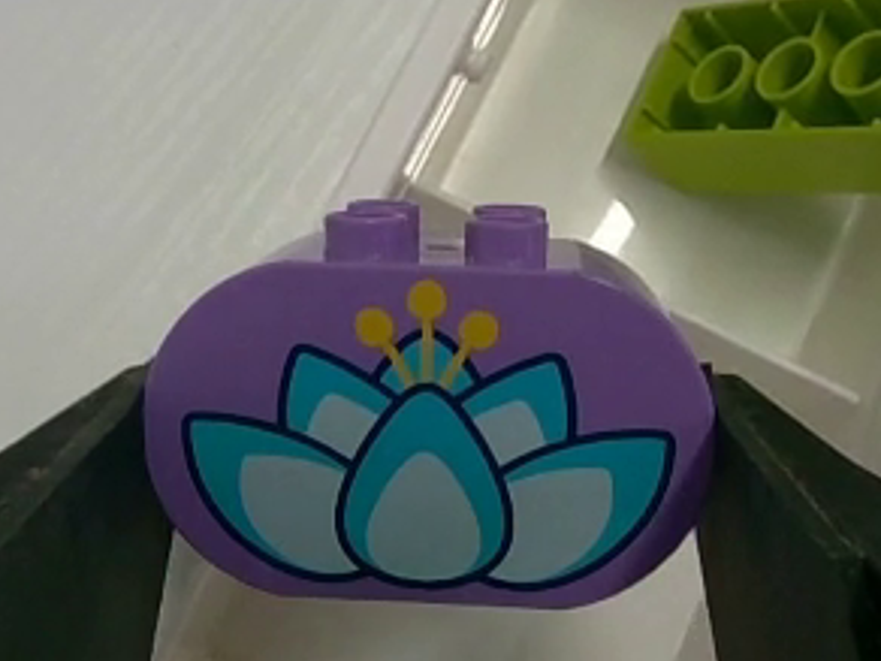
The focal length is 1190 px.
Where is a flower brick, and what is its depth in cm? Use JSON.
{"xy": [429, 433], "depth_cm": 12.6}
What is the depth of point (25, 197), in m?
0.228
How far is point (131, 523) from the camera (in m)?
0.125
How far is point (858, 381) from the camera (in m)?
0.201
